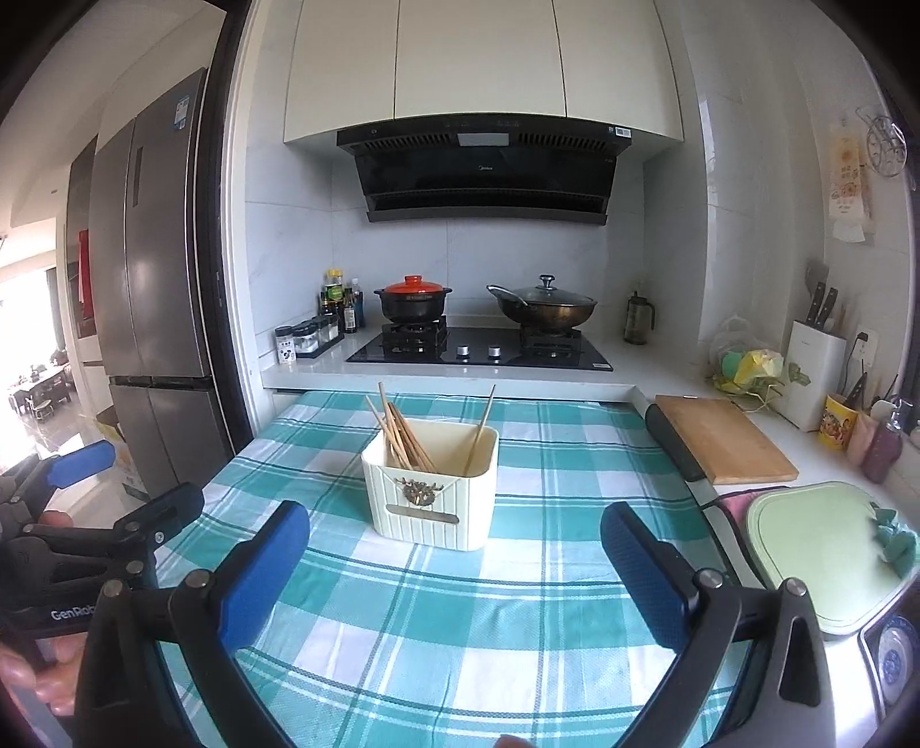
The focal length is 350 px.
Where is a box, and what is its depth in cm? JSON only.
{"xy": [445, 510], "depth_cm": 41.4}
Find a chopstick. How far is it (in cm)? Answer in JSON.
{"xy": [474, 447], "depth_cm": 49.8}
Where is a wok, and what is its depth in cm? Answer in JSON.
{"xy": [547, 307], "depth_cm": 94.9}
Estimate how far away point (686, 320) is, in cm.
88.1
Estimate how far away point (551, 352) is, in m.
1.024
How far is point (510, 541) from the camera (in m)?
0.455
